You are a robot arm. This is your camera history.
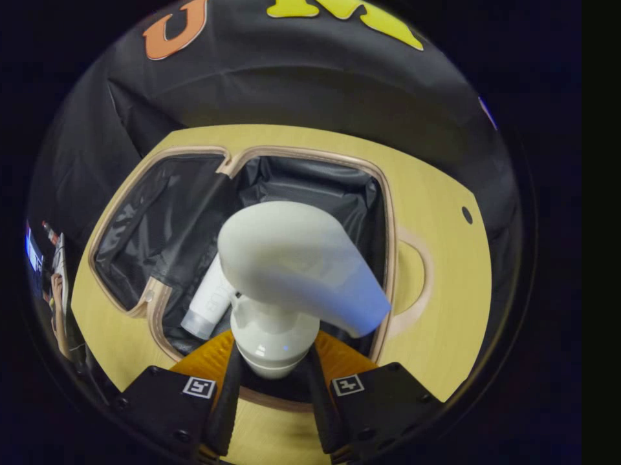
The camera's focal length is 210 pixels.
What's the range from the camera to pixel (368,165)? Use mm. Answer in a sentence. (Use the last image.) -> From where the picture was taken, pixel (368,165) is about 310 millimeters away.
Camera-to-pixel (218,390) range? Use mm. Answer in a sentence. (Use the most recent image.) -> The camera's distance to pixel (218,390) comes out to 58 millimeters.
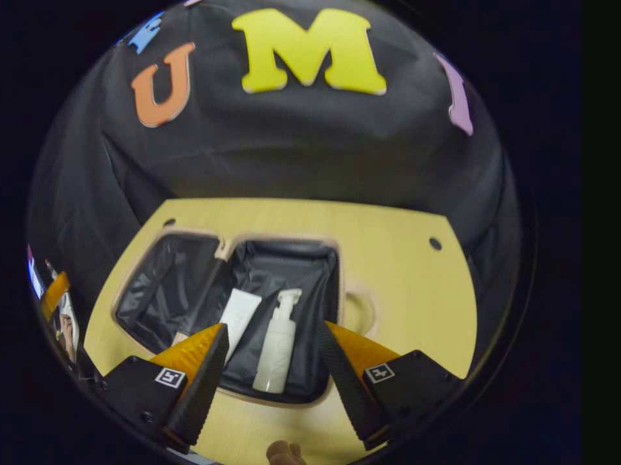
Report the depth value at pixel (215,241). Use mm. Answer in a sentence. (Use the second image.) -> The depth of pixel (215,241) is 412 millimeters.
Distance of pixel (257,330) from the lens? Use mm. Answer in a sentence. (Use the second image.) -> Pixel (257,330) appears at a camera distance of 309 millimeters.
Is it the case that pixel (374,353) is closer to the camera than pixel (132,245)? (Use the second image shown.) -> Yes.
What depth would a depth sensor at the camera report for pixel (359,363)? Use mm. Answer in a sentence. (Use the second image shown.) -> The depth at pixel (359,363) is 91 millimeters.
